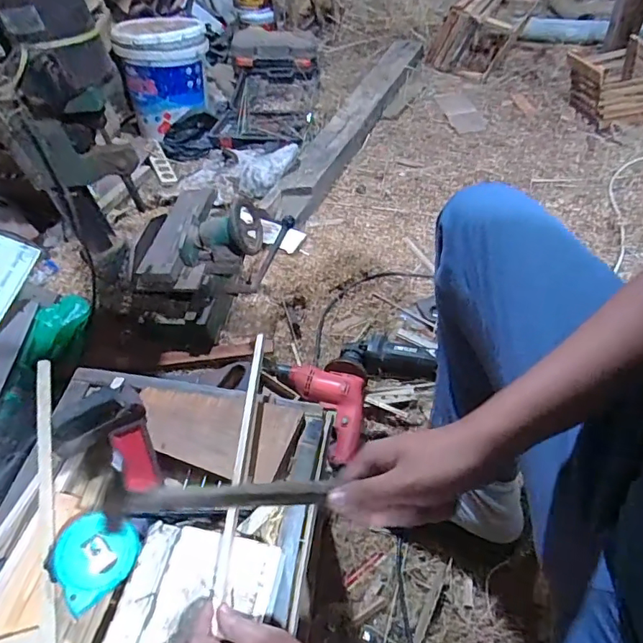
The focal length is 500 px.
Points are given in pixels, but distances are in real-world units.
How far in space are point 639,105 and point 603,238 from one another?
0.527 meters

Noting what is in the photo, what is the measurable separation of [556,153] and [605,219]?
1.092ft

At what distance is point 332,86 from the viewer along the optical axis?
188.6 cm

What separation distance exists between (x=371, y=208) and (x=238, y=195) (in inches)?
15.19

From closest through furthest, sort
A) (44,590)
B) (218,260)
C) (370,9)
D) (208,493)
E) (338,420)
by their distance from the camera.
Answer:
(208,493) < (44,590) < (338,420) < (218,260) < (370,9)

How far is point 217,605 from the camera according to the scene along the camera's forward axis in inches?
17.52

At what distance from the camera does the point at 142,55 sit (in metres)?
1.586

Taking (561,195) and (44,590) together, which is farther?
(561,195)

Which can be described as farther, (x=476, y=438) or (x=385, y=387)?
(x=385, y=387)

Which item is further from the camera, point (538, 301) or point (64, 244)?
point (64, 244)

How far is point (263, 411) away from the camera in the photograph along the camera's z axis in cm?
60.8

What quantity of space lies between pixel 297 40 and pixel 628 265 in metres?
1.543

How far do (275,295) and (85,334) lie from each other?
1.418 ft

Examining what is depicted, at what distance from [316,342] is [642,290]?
2.622 ft

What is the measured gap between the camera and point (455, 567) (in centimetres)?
82.1

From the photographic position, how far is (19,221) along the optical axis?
1.520m

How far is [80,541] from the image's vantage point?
493 millimetres

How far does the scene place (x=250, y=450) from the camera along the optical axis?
0.577 metres

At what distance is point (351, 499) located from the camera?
38.2cm

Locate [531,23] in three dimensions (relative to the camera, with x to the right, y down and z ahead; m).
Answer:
(0.797, -1.131, 1.865)

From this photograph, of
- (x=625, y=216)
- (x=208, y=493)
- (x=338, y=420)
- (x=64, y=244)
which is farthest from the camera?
(x=64, y=244)

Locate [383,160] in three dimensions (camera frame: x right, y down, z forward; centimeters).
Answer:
(19.7, -51.3, 156.9)

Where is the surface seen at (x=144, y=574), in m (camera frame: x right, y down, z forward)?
(-0.169, 0.241, 0.481)
